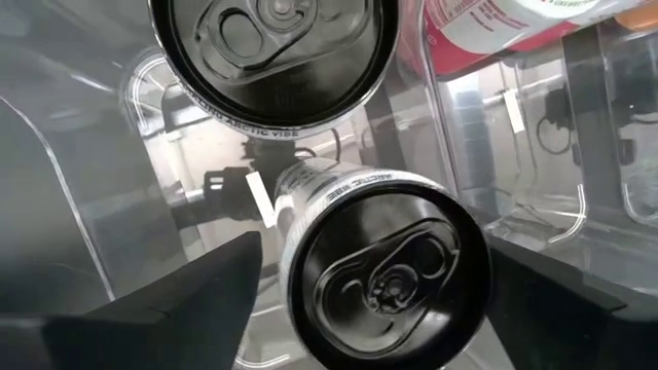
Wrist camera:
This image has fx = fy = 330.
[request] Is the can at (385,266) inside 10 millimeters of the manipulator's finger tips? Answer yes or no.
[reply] No
